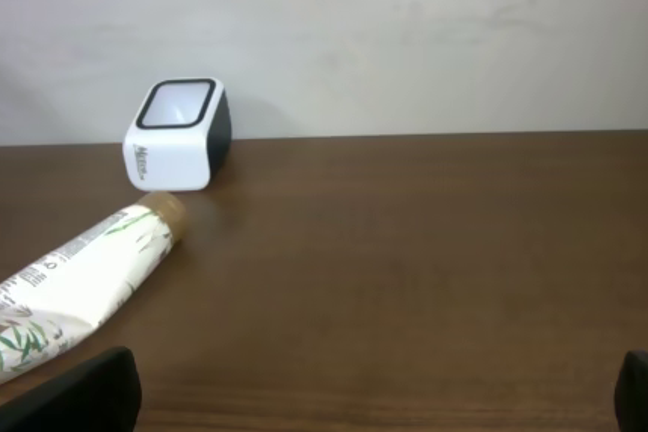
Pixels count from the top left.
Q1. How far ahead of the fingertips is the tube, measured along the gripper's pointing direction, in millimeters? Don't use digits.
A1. one hundred eighty-nine millimetres

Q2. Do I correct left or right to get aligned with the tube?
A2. left

